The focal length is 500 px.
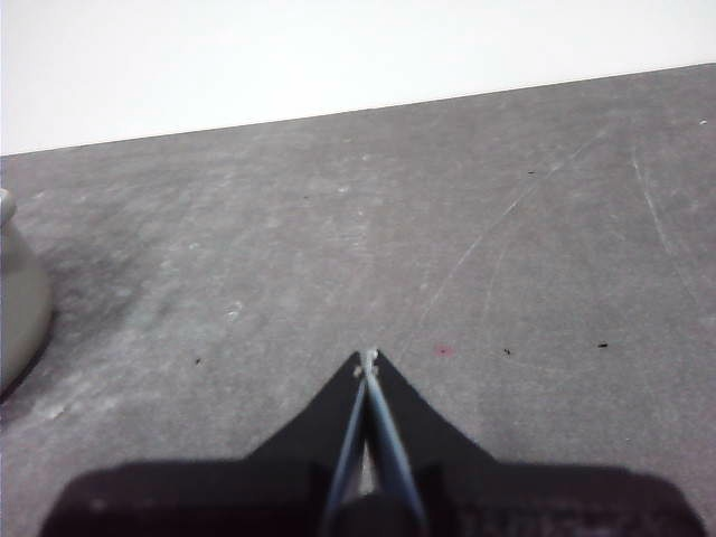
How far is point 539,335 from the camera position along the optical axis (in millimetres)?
301

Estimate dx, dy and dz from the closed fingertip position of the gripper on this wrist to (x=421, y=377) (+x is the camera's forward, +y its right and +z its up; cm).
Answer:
(15.4, 3.1, -3.7)

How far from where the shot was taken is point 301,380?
0.300 m

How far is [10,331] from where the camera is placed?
311 millimetres

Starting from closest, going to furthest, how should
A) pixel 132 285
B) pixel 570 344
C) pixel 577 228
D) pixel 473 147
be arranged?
pixel 570 344
pixel 577 228
pixel 132 285
pixel 473 147

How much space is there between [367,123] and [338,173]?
0.169 m

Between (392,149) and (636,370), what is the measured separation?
396mm

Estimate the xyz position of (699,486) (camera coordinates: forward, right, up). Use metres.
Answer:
(0.213, 0.141, -0.093)

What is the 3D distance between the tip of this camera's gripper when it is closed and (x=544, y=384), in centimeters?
17.0

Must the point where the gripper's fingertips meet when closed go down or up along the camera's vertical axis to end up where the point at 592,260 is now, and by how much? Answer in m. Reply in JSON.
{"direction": "up", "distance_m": 0.031}

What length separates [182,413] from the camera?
0.294 m

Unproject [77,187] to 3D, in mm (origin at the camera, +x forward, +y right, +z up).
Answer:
(646, -368, 102)

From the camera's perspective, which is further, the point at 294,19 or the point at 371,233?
the point at 294,19

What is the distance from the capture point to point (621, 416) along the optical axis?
9.71 inches

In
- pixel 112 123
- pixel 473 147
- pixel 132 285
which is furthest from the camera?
pixel 112 123

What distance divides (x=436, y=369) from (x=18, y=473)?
23.7 cm

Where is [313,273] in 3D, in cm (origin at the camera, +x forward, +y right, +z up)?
(39.6, -4.2, -0.5)

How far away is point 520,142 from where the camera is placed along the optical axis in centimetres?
55.1

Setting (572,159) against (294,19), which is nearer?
(572,159)

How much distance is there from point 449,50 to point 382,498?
2.343 feet

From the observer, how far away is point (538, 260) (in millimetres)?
364

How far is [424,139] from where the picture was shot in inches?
23.91

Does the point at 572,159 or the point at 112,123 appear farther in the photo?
the point at 112,123

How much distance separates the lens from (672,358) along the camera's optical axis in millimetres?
271

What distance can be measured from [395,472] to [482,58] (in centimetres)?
71.1

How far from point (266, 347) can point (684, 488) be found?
23.5 cm

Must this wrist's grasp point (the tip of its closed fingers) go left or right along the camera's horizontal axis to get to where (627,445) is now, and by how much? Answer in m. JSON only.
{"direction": "right", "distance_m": 0.120}
